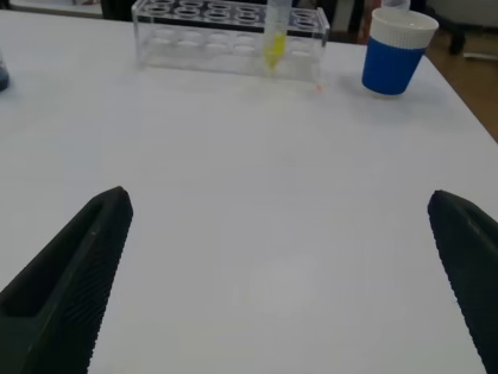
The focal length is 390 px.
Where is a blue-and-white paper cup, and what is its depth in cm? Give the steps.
Pixel: (403, 29)
Edge pixels: (368, 47), (420, 56)
Span in the image = √((420 - 368)² + (56 - 47)²) = 53 px
Physical span ≈ 6.2 cm
Distance from the camera = focal length × physical span / span in the image = 390 × 6.2 / 53 = 45.6 cm
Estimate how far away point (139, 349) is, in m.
0.226
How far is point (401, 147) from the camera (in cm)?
41.4
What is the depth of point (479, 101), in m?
2.232
